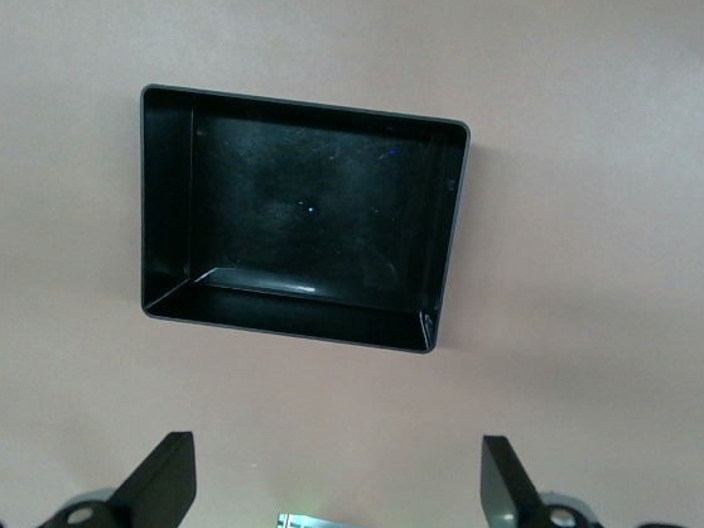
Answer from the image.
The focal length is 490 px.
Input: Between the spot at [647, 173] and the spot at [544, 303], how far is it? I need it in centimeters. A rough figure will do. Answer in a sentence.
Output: The real-world distance between the spot at [544, 303] and the spot at [647, 173] is approximately 19 cm.
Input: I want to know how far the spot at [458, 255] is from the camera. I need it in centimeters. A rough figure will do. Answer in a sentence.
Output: From the viewpoint of this photo, the spot at [458, 255] is 60 cm away.
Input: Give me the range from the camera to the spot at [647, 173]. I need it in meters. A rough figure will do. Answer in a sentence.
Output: The spot at [647, 173] sits 0.55 m from the camera.
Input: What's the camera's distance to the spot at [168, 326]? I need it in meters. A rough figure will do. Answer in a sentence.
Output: The range from the camera to the spot at [168, 326] is 0.66 m.
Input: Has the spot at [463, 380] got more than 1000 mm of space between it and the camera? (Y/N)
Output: N
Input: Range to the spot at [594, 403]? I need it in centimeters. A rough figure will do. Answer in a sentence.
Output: The camera is separated from the spot at [594, 403] by 62 cm.
